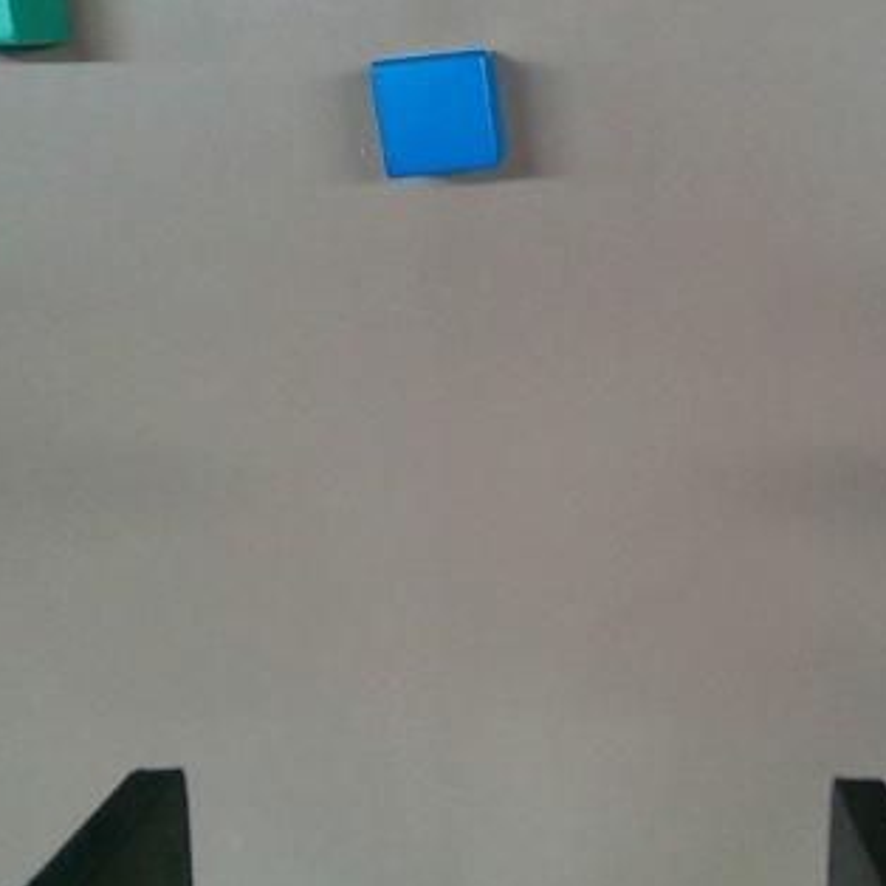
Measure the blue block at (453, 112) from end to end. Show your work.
True span ~ 5.2 cm
Edges: (379, 121), (497, 108)
Span in the image = sqrt((497 - 379)**2 + (121 - 108)**2) = 119 px
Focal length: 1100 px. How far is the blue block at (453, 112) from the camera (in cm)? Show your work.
Distance = focal length * true span / span in the image = 1100 * 5.2 / 119 = 48.1 cm
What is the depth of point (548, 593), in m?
0.590
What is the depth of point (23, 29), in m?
0.463
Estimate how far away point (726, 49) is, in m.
0.502
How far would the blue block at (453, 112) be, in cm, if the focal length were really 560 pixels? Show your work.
Distance = focal length * true span / span in the image = 560 * 5.2 / 119 = 24.5 cm
